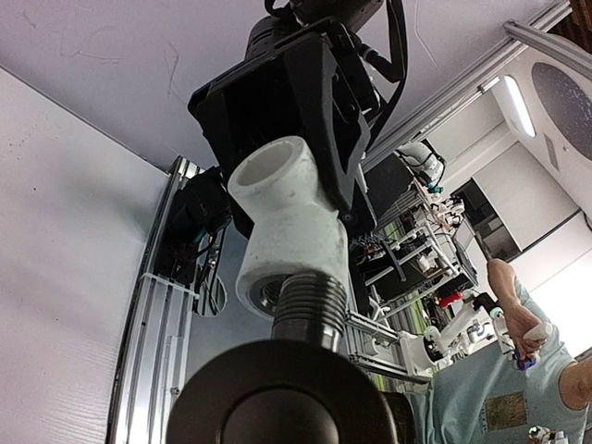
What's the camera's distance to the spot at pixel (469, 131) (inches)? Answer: 183.9 inches.
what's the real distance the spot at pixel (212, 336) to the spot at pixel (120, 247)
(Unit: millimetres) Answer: 206 millimetres.
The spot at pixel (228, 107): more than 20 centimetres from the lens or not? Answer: No.
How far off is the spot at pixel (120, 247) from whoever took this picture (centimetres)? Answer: 45.4 centimetres.
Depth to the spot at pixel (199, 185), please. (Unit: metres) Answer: 0.461 metres.
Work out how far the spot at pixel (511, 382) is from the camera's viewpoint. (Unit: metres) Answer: 0.666 metres.
